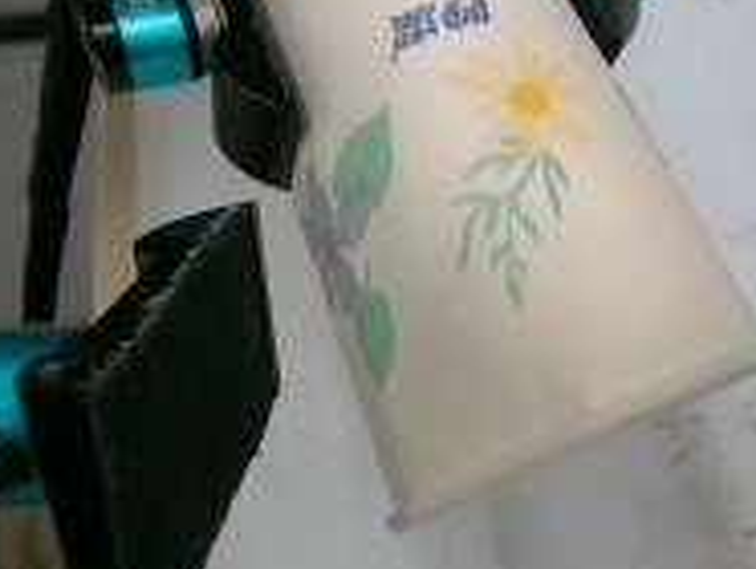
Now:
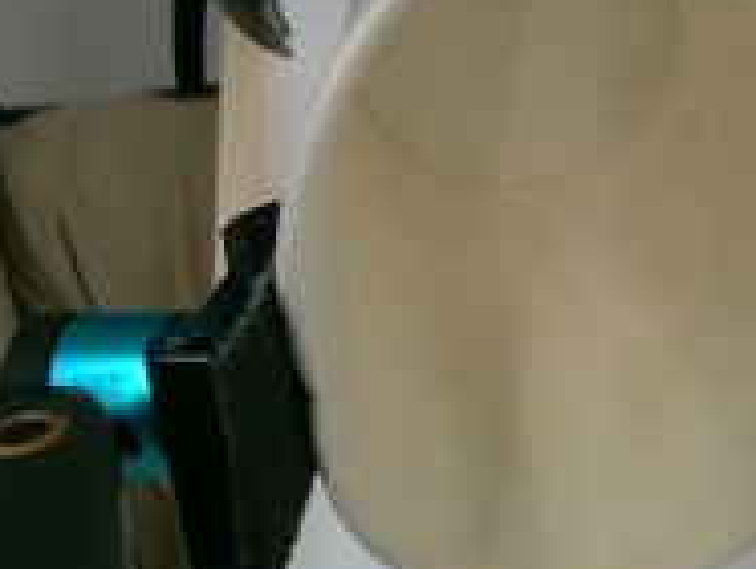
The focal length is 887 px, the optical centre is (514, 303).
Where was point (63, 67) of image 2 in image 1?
out of view
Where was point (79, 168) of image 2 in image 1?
out of view
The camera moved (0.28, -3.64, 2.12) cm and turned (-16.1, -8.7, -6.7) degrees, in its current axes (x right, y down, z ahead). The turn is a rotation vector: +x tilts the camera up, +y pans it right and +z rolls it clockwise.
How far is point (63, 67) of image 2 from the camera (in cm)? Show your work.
Same point in image 1: out of view, so can't triangulate
Depth ≈ 110.1 cm
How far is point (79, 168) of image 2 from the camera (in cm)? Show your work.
Same point in image 1: out of view, so can't triangulate
Depth ≈ 35.4 cm
